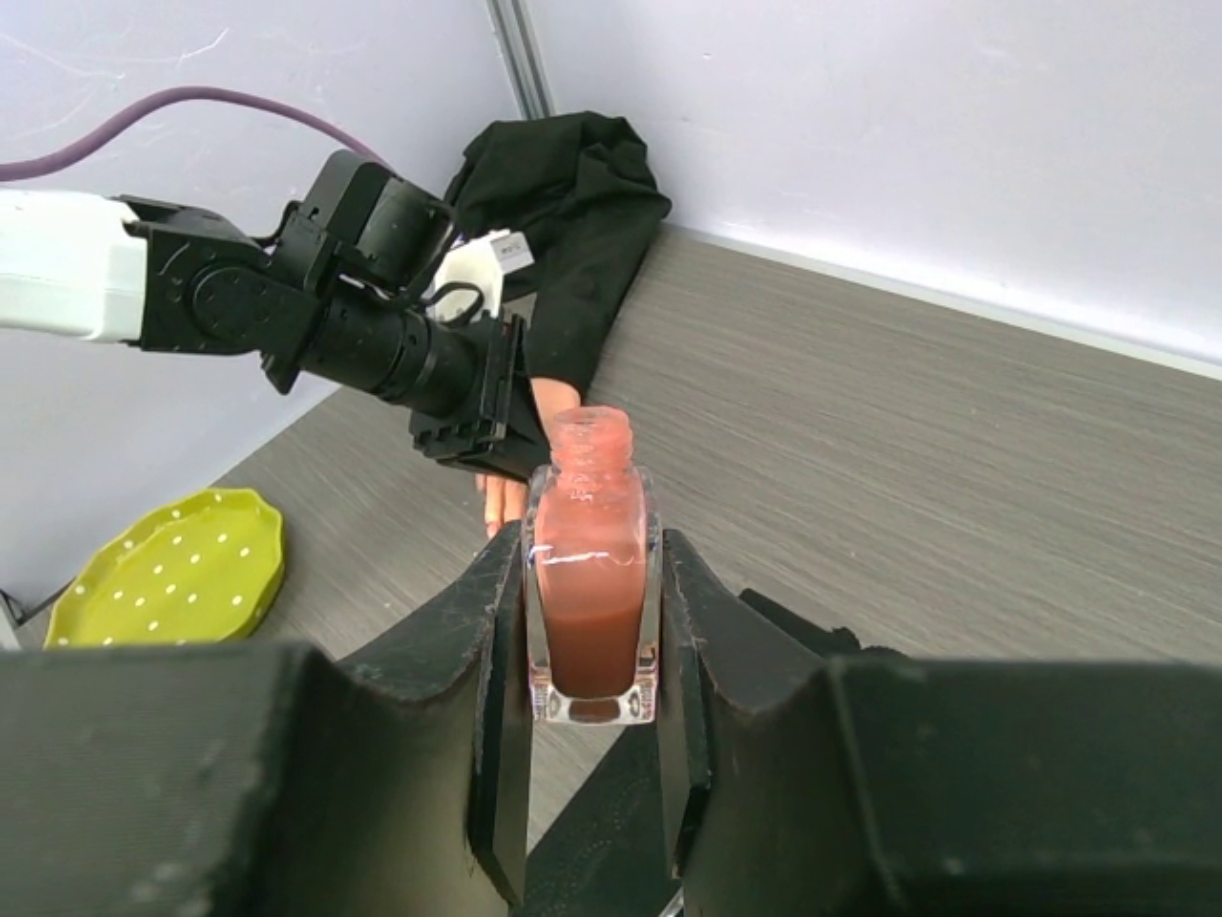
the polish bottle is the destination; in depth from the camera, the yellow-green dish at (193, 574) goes closer
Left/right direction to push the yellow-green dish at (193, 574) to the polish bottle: right.
